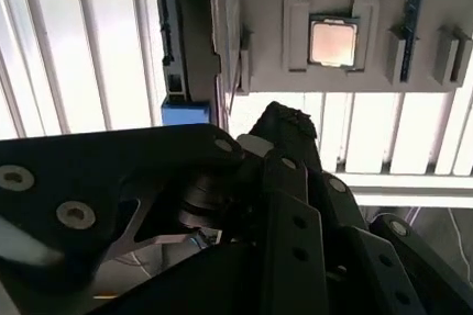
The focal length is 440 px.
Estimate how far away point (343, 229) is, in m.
0.104
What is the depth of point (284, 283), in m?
0.074
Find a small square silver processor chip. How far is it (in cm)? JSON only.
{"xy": [332, 35], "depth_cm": 30.7}
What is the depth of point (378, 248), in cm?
9.8
